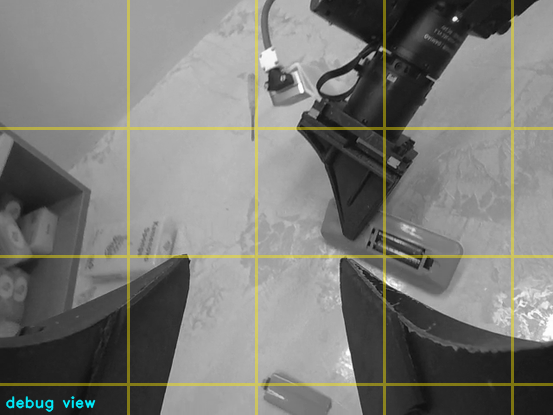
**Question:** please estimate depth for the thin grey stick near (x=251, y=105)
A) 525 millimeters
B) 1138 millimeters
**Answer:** A) 525 millimeters

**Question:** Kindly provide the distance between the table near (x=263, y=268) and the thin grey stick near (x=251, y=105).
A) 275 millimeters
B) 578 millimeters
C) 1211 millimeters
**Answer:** A) 275 millimeters

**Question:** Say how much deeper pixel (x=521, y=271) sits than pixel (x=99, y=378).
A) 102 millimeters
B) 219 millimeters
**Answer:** B) 219 millimeters

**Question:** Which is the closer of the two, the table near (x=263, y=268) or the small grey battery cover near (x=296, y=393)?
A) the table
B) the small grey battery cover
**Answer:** B) the small grey battery cover

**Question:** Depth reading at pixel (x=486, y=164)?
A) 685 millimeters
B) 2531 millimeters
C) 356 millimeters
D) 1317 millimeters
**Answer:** C) 356 millimeters

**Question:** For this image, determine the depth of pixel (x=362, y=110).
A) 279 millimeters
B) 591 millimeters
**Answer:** A) 279 millimeters

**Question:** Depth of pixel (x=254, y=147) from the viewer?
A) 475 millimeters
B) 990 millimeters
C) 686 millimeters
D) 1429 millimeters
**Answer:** A) 475 millimeters

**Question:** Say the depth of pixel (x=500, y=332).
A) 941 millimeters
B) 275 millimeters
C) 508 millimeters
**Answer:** B) 275 millimeters

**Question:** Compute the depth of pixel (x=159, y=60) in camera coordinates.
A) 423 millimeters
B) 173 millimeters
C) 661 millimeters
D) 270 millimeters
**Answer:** C) 661 millimeters

